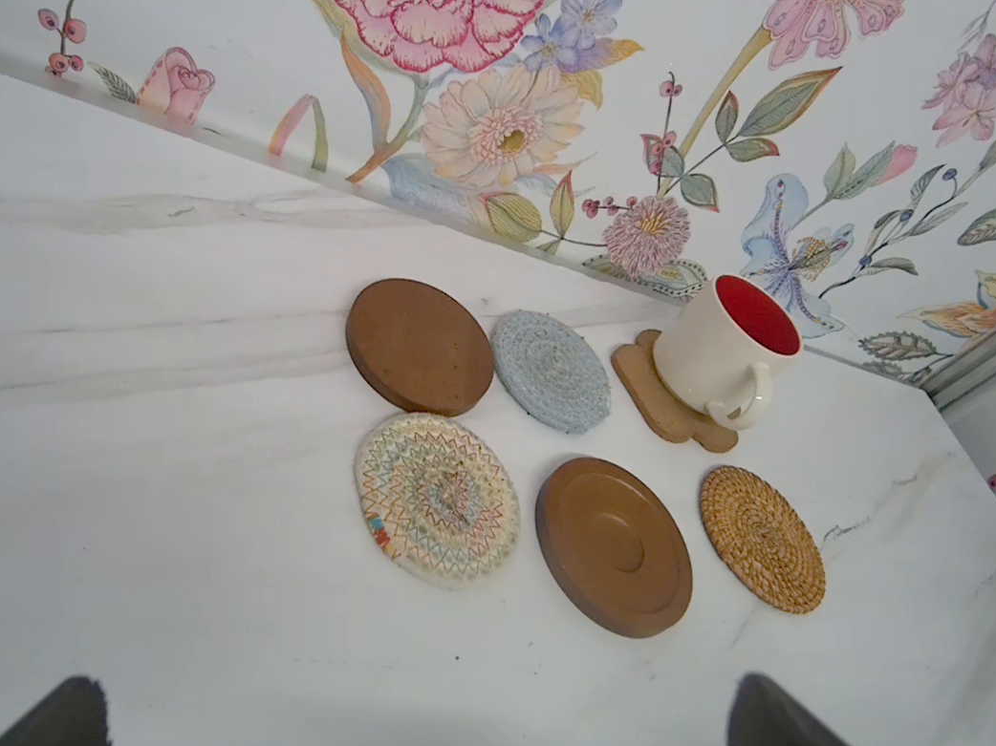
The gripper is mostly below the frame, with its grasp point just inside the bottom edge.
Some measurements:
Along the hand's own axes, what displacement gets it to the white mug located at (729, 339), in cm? 22.9 to the right, then 11.9 down, then 36.4 forward
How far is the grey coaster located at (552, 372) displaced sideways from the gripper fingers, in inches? 4.0 to the right
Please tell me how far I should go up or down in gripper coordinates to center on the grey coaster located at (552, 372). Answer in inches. 5.7 down
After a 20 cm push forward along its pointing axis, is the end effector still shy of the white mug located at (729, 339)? yep
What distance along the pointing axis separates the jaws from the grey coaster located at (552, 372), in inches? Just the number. 14.3
